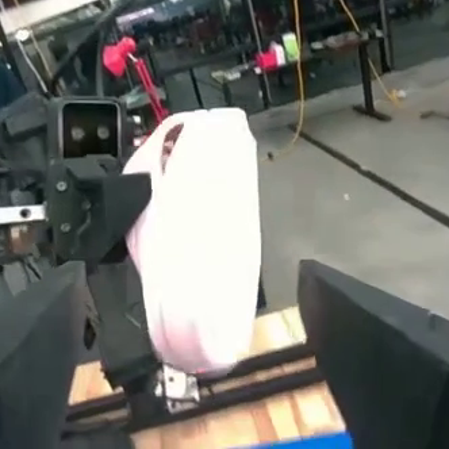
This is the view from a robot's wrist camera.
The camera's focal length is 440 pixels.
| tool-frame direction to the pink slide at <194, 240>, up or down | down |
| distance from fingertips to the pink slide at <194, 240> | 3 in |
